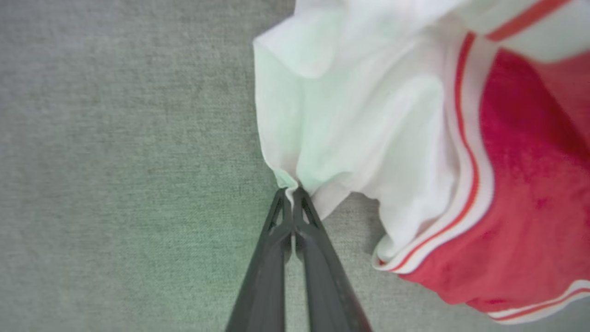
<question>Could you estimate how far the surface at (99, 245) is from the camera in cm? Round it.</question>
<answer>~10 centimetres.</answer>
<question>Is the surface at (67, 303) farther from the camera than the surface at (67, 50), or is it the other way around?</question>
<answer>The surface at (67, 303).</answer>
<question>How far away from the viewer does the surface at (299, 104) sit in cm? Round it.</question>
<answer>~8 centimetres.</answer>
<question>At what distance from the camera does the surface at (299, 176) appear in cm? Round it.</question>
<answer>~9 centimetres.</answer>
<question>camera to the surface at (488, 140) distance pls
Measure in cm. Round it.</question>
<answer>~8 centimetres.</answer>
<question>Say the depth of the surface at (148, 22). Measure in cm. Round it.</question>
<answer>~8 centimetres.</answer>
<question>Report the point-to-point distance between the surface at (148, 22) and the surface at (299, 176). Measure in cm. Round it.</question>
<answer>~8 centimetres.</answer>
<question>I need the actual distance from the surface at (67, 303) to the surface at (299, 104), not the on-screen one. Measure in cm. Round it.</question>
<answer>~15 centimetres.</answer>
